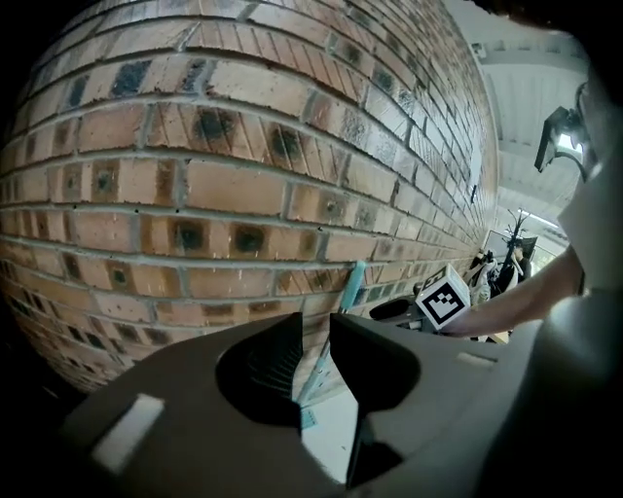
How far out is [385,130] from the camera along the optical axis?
0.191 metres

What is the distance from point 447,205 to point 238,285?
0.631 metres

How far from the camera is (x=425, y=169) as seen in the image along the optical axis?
0.884 feet

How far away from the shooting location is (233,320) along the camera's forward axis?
0.205 meters

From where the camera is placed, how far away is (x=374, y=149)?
0.642 ft

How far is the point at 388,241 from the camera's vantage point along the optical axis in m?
0.297

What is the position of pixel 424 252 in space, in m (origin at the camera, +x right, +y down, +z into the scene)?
(0.373, 0.023, 0.419)

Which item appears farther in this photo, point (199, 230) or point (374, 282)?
point (374, 282)

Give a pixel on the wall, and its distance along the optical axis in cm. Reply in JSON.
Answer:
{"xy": [243, 194], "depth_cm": 15.0}

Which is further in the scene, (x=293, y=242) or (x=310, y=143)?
(x=293, y=242)

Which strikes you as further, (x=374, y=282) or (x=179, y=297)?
(x=374, y=282)

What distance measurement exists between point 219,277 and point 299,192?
153 millimetres

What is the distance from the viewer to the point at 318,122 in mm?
149

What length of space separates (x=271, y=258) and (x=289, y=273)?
0.134ft

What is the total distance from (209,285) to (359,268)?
0.788 feet

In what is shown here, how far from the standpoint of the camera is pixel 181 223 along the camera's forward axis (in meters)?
0.130

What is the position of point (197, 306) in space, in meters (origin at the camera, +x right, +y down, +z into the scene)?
(-0.167, 0.089, 0.171)

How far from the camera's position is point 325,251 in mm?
231
